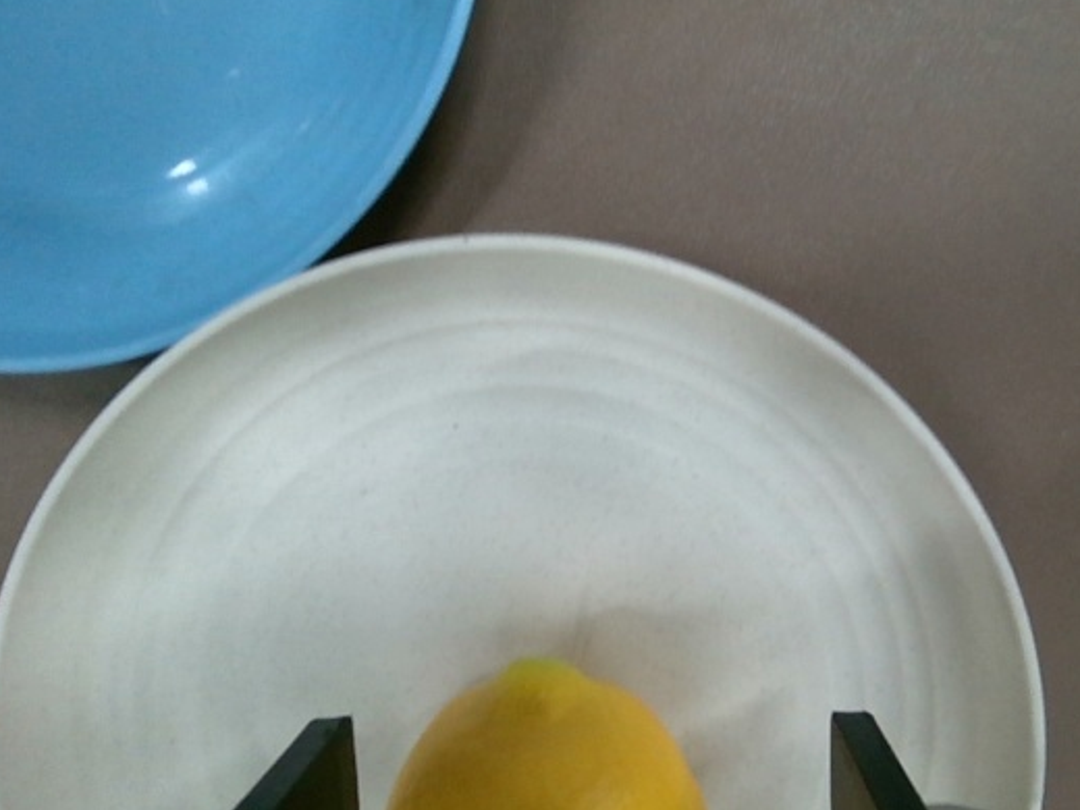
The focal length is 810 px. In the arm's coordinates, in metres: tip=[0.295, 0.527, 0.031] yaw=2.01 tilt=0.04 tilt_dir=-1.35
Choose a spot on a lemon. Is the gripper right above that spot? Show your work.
Lemon: pixel (547, 806)
Where the gripper would land: (594, 727)
Error right in the image: about -0.007 m
Error up in the image: about -0.005 m
Image right, in the arm's axes = (cos(yaw), sin(yaw)) = (cos(2.01), sin(2.01)) = (-0.425, 0.905)
Image up, in the arm's axes = (-sin(yaw), cos(yaw)) = (-0.905, -0.425)
Move = error right * image right + error up * image up = -0.007 * (-0.425, 0.905) + (-0.005) * (-0.905, -0.425) = (0.007, -0.004) m
Target = tip + move = (0.295, 0.527) + (0.007, -0.004) = (0.302, 0.523) m
Length of the move = sqrt(0.007^2 + (-0.004)^2) = 0.008 m
Lined up (within 0.02 m)? 0.008 < 0.02, so yes
